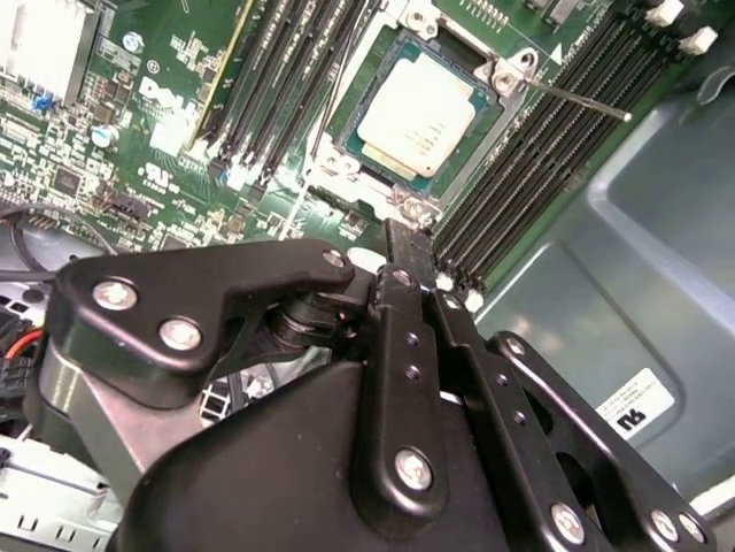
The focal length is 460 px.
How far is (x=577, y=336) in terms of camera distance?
188 millimetres

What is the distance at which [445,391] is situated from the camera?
104 millimetres

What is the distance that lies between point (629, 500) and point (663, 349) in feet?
0.284

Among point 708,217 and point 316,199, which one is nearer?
point 708,217

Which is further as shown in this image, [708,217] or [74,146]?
[74,146]

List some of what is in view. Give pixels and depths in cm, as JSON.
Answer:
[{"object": "thin locking lever", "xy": [574, 97], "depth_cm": 16.1}, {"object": "motherboard", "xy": [173, 138], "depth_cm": 21.3}, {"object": "cpu", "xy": [419, 109], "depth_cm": 20.0}]

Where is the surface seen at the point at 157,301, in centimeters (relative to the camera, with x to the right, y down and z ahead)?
(-3.3, 0.5, 7.2)

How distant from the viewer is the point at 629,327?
167mm

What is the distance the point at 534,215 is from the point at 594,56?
2.96 inches

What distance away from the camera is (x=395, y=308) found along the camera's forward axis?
0.107m

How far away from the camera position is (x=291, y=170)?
0.222 metres

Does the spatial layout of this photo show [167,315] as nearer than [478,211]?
Yes

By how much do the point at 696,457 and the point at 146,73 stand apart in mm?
247

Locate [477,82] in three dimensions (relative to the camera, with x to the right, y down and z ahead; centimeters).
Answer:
(4.9, -8.4, 19.8)

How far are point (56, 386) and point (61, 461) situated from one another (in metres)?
0.186

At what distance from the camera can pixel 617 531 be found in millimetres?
82

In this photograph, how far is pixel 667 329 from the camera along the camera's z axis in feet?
0.502

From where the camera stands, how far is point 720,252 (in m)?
0.152
